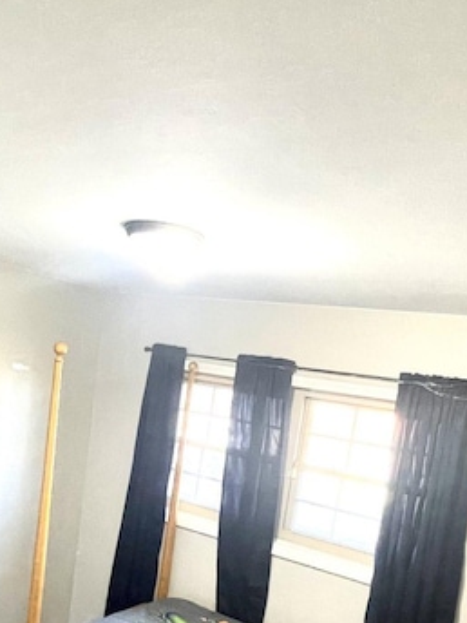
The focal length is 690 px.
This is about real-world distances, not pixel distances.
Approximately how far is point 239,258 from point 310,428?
1.44 meters

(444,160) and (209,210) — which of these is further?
(209,210)

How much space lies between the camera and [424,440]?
3060 mm

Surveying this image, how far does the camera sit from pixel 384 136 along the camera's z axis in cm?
119

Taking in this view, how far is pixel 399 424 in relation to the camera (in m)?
3.15

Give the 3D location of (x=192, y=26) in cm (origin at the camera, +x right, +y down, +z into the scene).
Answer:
(-5, -33, 93)

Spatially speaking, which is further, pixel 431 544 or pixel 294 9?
pixel 431 544

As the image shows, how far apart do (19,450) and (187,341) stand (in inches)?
42.7

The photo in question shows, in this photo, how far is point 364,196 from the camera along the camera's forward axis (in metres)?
1.53

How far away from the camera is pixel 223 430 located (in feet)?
12.6

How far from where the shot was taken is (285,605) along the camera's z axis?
3345mm

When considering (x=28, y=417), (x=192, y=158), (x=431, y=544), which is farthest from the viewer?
(x=28, y=417)

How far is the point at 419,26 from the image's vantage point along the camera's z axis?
2.84ft

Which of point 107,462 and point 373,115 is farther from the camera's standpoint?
point 107,462

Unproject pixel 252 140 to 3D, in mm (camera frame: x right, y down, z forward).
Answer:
(28, -272, 1277)

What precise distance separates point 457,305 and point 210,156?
1804 millimetres

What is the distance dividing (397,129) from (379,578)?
244 centimetres

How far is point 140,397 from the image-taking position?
3.93 meters

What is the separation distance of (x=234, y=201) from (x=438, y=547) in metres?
1.99

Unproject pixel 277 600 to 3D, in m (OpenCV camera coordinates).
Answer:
(0.23, 1.50, 3.37)

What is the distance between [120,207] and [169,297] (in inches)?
80.0

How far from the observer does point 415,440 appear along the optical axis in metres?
3.08

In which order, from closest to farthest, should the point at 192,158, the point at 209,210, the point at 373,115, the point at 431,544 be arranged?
1. the point at 373,115
2. the point at 192,158
3. the point at 209,210
4. the point at 431,544
